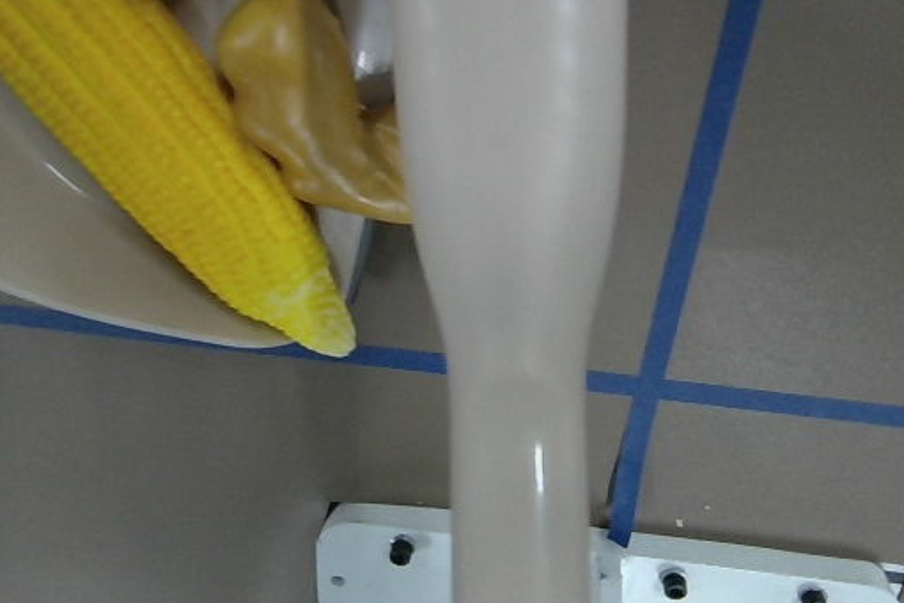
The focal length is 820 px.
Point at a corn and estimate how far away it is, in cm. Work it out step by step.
Position in the image: (82, 39)
Endpoints: (67, 146), (188, 39)
Size in pixels = sqrt((188 - 67)^2 + (146 - 39)^2) = 162 px
Real size: about 4.8 cm
Distance = focal length * real size / size in pixels = 820 * 4.8 / 162 = 24.3 cm
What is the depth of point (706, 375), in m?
0.32
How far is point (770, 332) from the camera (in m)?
0.31
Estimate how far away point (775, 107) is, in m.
0.27
